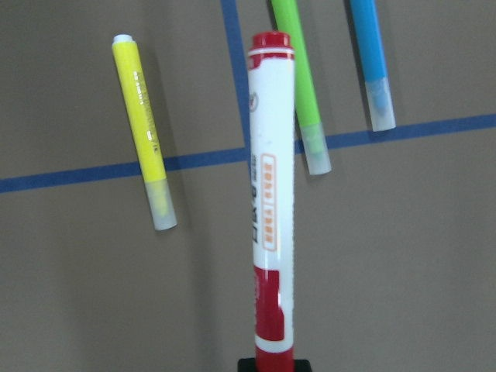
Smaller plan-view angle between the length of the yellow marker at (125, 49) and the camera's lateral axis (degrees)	80°
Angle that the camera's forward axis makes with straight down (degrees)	10°
